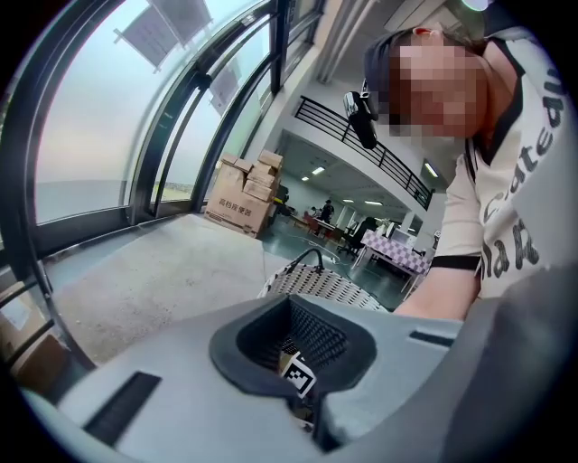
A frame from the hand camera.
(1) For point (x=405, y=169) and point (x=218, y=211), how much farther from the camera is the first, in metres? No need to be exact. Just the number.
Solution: 2.5
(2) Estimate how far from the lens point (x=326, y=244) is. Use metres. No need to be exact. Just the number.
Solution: 3.5
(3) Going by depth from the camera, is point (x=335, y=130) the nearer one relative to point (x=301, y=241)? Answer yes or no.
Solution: No
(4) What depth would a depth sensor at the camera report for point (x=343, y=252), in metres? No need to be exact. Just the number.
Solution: 3.4
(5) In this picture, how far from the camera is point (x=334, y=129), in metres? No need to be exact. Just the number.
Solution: 3.4
